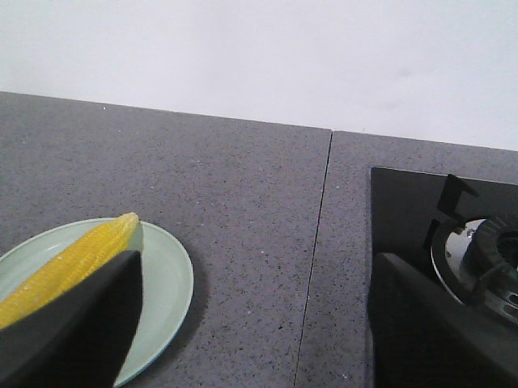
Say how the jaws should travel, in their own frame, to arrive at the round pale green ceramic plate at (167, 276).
left 8.5 centimeters, then down 15.8 centimeters, then forward 23.2 centimeters
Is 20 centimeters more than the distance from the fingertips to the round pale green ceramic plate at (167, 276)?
no
